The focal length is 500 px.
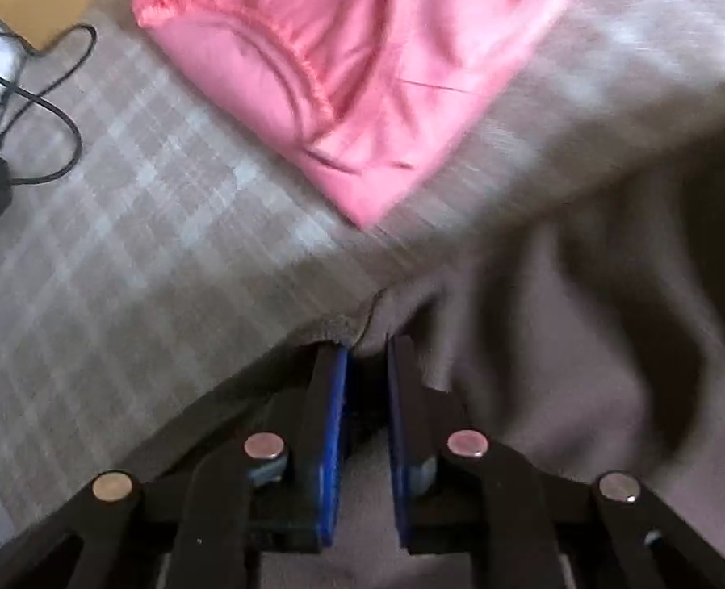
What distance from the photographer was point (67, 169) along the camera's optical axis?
0.293 metres

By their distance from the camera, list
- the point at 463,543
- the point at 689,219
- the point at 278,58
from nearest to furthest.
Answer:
1. the point at 463,543
2. the point at 689,219
3. the point at 278,58

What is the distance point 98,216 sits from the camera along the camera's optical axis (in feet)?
0.906

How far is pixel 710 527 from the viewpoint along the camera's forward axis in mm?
140

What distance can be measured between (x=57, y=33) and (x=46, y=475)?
1.141 ft

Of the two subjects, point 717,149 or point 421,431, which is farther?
point 717,149

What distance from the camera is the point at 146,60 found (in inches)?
11.34

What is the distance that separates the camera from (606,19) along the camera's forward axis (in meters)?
0.200

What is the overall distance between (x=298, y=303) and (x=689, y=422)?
0.565 ft

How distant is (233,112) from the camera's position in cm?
25.1

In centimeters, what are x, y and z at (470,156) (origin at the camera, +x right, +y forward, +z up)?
(4.8, 21.1, 6.1)

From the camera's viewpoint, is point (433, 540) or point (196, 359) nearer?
point (433, 540)

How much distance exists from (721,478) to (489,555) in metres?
0.149

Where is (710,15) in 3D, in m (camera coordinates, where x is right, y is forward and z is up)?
(0.185, 0.182, 0.138)

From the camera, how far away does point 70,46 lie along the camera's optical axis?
0.322 metres

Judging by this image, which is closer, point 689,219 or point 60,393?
point 689,219

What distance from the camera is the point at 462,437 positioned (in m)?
0.083

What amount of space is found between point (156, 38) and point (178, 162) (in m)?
0.101

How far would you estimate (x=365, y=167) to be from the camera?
0.218m

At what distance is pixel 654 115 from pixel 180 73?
0.891 feet

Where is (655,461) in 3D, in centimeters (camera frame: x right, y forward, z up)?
(10.4, 15.0, -6.4)

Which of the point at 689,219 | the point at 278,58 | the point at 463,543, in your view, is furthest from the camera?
the point at 278,58

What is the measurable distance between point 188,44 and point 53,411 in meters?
0.245
